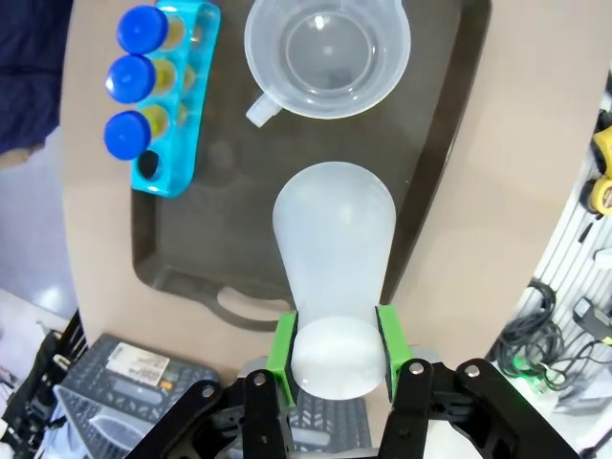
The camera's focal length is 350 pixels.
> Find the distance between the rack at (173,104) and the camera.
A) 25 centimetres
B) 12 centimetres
A) 25 centimetres
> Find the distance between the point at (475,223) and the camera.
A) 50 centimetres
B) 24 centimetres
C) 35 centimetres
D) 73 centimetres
C) 35 centimetres
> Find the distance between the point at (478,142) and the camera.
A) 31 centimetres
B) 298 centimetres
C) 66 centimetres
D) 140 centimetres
A) 31 centimetres
